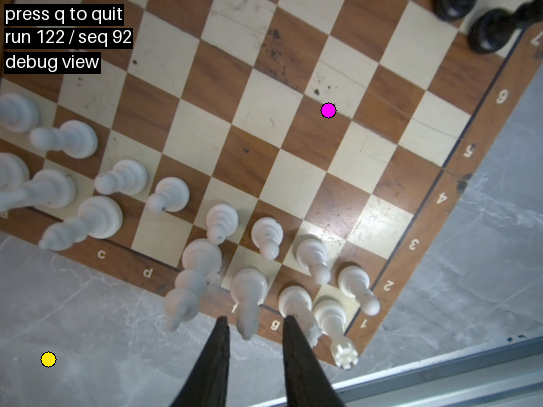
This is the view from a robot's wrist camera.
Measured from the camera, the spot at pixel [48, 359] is 5.8 in away.
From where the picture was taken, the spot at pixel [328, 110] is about 4.3 in away.
